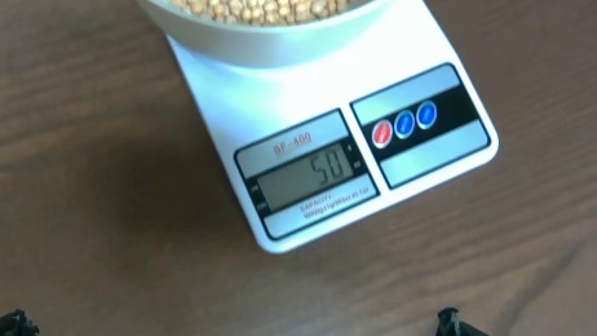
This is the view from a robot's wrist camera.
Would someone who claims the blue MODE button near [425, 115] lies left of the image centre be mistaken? yes
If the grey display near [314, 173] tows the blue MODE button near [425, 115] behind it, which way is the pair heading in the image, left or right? left
